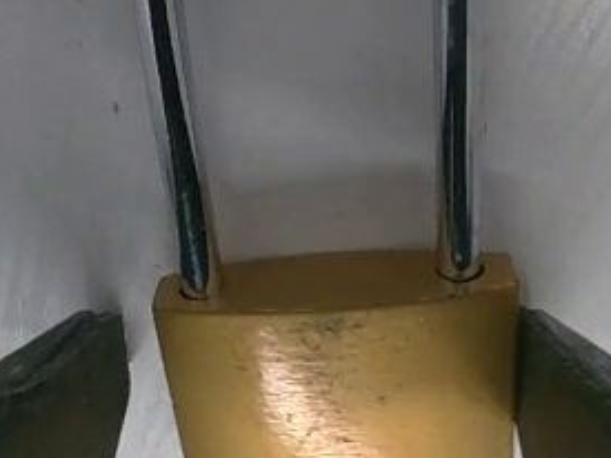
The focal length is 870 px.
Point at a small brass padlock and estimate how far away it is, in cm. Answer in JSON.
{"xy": [341, 379], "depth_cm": 13.5}
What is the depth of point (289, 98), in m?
0.129
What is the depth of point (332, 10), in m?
0.123
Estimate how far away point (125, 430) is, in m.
0.162
